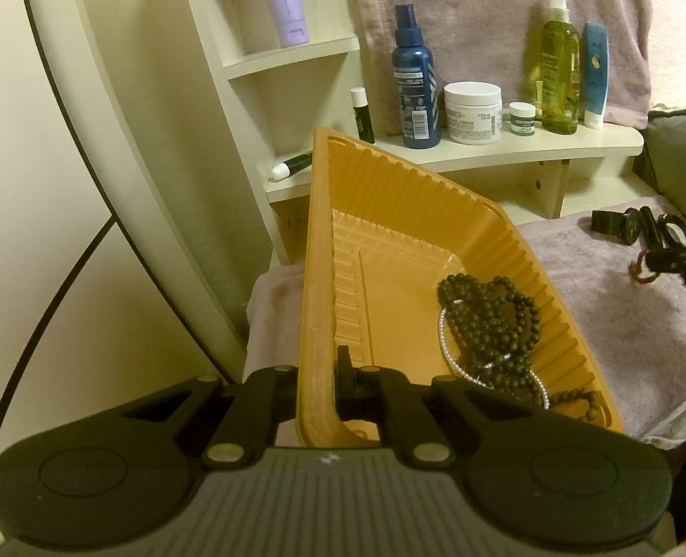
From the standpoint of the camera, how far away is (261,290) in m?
0.37

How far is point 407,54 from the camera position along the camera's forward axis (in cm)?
27.7

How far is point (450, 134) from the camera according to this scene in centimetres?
33.8

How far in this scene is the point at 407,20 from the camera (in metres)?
0.26

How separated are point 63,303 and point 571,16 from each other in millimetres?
644

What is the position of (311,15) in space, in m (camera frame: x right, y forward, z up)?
(-0.029, 0.287, 0.269)

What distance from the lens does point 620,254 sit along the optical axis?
11.80 inches

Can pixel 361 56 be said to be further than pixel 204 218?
No

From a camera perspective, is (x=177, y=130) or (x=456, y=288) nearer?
(x=456, y=288)

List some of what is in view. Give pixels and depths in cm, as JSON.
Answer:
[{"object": "white jar", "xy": [472, 112], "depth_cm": 30.3}, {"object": "blue spray bottle", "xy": [414, 95], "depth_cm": 30.0}]

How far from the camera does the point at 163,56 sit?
302mm

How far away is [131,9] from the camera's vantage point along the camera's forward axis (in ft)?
0.83

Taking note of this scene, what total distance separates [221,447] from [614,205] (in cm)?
51.2

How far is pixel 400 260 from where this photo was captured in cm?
29.0

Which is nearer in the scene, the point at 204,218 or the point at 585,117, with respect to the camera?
the point at 585,117

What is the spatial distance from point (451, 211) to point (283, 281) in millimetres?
183

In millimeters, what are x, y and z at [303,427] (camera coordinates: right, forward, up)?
(-11, 91, -41)

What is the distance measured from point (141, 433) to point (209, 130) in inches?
15.54
